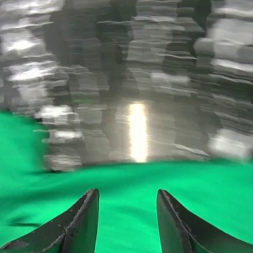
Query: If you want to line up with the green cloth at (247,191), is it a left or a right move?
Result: Right, judging by the image.
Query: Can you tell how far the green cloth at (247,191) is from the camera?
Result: It's about 24.3 centimetres away.
